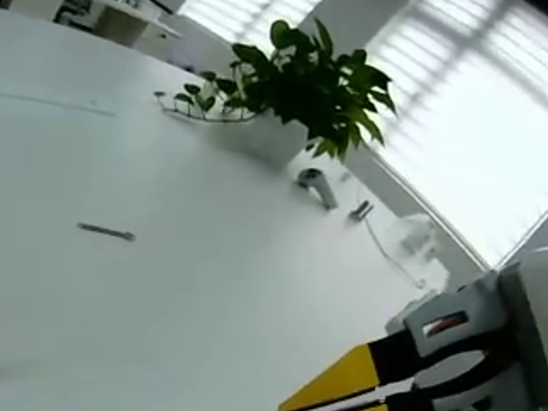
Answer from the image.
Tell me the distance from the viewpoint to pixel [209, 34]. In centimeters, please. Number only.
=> 330
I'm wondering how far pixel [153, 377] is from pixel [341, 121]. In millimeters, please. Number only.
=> 716
